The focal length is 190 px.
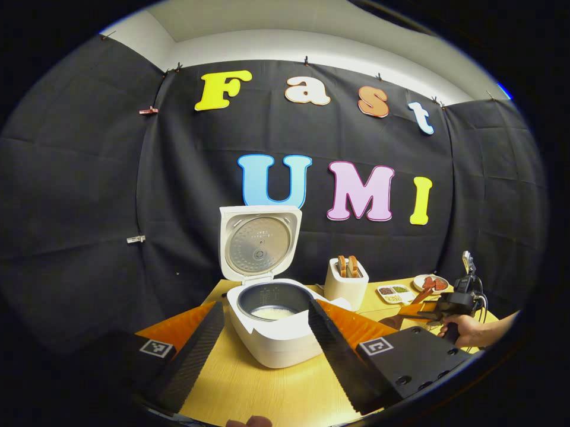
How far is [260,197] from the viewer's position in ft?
2.729

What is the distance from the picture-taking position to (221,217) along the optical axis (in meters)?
0.441

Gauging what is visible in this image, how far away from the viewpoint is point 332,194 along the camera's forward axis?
85.5 centimetres

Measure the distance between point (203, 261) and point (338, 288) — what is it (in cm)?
64.6

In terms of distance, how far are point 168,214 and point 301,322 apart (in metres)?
0.796

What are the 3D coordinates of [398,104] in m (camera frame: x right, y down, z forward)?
(0.705, -0.727, 0.802)

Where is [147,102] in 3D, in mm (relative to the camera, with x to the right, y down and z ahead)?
(-699, -689, 644)

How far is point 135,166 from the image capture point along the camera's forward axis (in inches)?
26.46

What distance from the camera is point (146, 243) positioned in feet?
2.414

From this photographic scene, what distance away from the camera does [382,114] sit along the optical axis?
81.0 centimetres

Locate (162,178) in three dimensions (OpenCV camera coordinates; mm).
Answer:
(-584, -200, 764)

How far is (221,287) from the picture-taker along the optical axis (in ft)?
2.462

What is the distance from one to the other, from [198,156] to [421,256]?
1.379 metres

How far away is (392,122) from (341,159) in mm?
446

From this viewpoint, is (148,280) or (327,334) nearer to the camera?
(327,334)

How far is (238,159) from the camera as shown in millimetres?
805

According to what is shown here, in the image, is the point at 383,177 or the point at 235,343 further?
the point at 383,177

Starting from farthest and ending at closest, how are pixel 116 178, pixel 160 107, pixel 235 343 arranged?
pixel 160 107, pixel 116 178, pixel 235 343

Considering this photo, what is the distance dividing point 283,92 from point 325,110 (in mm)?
232

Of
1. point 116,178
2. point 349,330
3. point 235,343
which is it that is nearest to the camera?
point 349,330

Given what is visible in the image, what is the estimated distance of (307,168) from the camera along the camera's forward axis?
2.727 ft

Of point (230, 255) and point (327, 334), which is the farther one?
point (230, 255)

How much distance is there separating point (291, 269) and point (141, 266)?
75.4 centimetres
